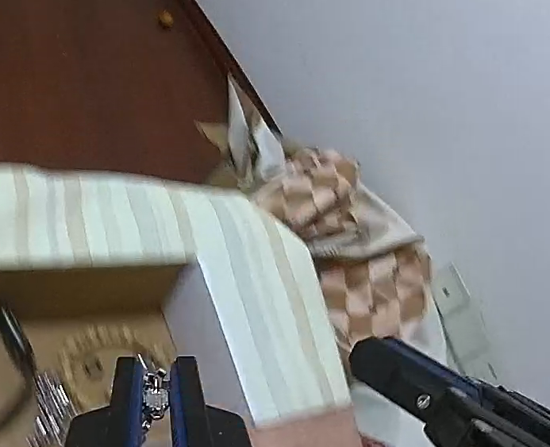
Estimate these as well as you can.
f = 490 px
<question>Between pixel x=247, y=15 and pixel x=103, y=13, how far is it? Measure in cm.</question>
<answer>In the real scene, pixel x=103, y=13 and pixel x=247, y=15 are separated by 51.0 centimeters, point to point.</answer>
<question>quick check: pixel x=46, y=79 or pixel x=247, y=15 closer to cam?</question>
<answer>When pixel x=46, y=79 and pixel x=247, y=15 are compared by distance to the camera, the closer is pixel x=46, y=79.</answer>
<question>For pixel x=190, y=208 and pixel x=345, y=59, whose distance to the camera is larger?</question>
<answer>Of pixel x=190, y=208 and pixel x=345, y=59, the one with the larger depth is pixel x=345, y=59.</answer>
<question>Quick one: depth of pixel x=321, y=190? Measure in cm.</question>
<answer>Along the camera's viewing axis, pixel x=321, y=190 is 81.7 centimeters out.</answer>
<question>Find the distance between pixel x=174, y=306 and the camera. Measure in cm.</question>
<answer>The depth at pixel x=174, y=306 is 34.8 centimeters.</answer>
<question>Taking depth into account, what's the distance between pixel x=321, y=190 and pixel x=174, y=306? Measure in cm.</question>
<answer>In the real scene, pixel x=321, y=190 and pixel x=174, y=306 are separated by 50.7 centimeters, point to point.</answer>
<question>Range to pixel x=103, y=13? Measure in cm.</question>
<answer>Along the camera's viewing axis, pixel x=103, y=13 is 150.4 centimeters out.</answer>
